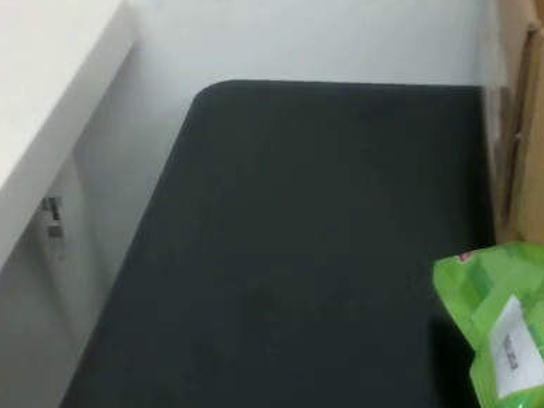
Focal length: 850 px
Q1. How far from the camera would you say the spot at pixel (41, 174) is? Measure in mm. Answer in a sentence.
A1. Along the camera's viewing axis, the spot at pixel (41, 174) is 459 millimetres out.

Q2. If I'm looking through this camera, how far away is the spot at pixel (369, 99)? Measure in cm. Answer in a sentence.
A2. The camera sees the spot at pixel (369, 99) at a depth of 57.6 centimetres.

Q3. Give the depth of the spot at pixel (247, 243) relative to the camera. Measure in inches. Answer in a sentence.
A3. The depth of the spot at pixel (247, 243) is 18.0 inches.

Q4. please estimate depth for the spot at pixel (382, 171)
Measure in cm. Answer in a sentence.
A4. From the lens, the spot at pixel (382, 171) is about 50.8 centimetres away.

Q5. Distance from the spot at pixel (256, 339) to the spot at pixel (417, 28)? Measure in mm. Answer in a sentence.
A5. The spot at pixel (417, 28) and the spot at pixel (256, 339) are 285 millimetres apart.

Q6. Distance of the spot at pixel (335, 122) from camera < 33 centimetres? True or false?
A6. False.

